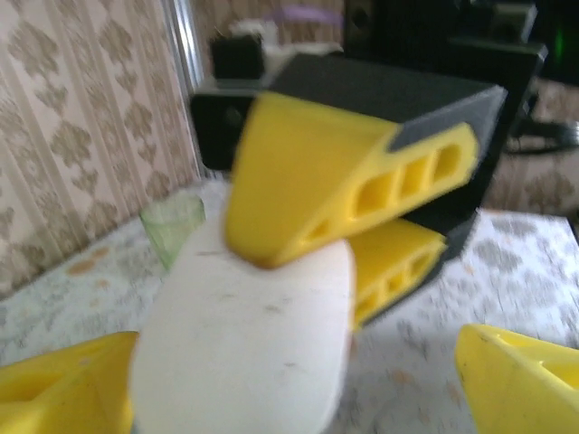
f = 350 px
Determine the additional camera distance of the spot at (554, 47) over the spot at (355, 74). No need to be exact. About 79 mm further away.
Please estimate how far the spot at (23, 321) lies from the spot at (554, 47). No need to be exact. It comes to 572 mm.
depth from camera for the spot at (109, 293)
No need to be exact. Around 470 mm.
